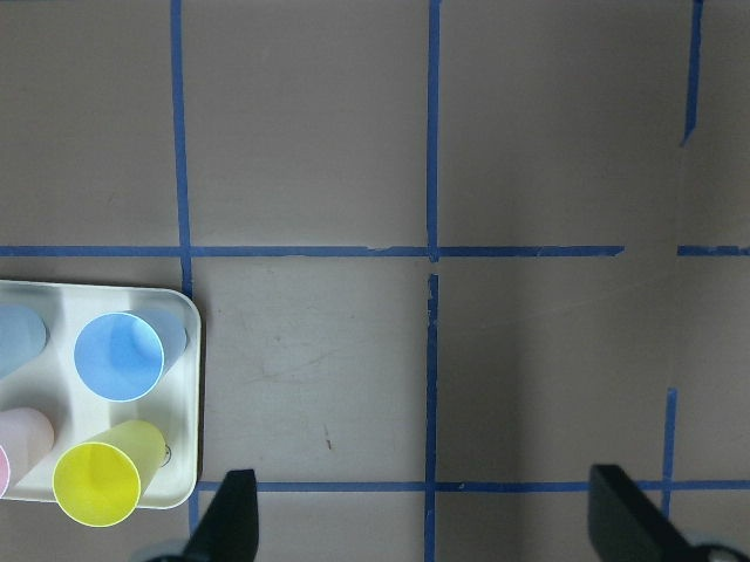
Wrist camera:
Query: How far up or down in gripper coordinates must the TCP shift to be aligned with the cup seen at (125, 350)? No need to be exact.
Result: 4 centimetres down.
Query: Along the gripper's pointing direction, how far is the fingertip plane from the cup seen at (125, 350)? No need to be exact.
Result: ~34 centimetres.
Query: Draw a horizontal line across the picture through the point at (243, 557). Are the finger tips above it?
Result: Yes.
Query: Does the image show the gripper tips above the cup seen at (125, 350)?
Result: No.
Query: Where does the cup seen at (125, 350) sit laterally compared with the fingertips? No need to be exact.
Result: 25 centimetres left.
